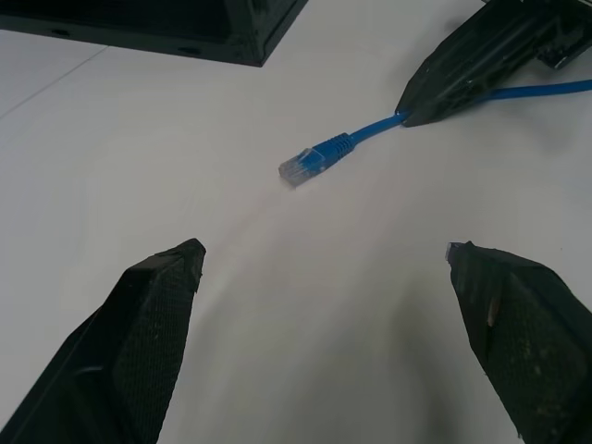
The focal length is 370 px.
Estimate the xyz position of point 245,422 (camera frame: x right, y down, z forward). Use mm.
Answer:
(-16, 65, 118)

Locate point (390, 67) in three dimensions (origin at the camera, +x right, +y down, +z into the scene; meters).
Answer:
(0.056, -0.092, 0.214)

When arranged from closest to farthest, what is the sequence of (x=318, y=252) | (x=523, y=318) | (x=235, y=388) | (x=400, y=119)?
(x=523, y=318)
(x=235, y=388)
(x=318, y=252)
(x=400, y=119)

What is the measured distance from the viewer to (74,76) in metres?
0.262

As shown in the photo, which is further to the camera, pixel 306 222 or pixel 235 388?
pixel 306 222

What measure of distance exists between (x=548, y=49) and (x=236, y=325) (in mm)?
187

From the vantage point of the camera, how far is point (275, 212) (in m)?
0.170

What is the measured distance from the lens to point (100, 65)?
0.868ft

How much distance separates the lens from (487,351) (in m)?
0.080

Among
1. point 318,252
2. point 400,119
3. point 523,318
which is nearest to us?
point 523,318

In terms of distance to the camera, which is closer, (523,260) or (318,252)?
(523,260)

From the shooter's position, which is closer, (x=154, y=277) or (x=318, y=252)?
(x=154, y=277)

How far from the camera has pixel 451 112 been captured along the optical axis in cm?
18.3

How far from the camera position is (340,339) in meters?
0.134

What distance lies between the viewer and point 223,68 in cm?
24.0

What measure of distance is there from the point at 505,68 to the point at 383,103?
0.194 feet

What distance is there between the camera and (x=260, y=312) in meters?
0.144

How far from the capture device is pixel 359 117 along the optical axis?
196 mm

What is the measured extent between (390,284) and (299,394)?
0.053 meters

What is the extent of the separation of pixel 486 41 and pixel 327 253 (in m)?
0.120

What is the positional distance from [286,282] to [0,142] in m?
0.216

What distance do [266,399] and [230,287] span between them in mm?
47

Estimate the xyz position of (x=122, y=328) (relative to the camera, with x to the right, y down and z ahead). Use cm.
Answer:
(-3.0, 1.8, 6.2)
